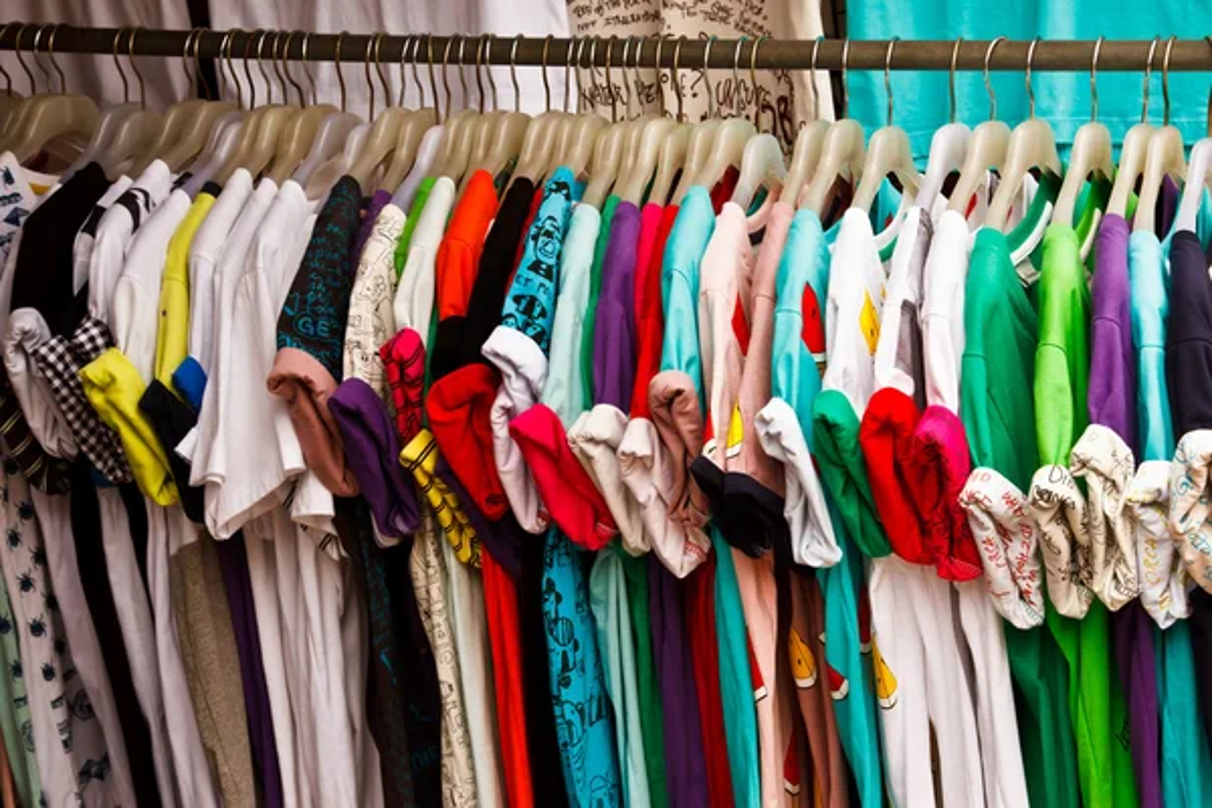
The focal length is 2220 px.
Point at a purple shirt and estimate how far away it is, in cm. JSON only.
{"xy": [1112, 336], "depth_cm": 209.7}
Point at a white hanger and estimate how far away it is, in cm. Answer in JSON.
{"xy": [1025, 154], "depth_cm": 236.0}
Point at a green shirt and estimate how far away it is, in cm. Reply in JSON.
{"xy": [594, 295], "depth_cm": 234.9}
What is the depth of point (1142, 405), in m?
2.089
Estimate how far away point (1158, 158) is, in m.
2.282
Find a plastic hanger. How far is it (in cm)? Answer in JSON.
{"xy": [1160, 158], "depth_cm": 228.5}
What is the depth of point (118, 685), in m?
2.578
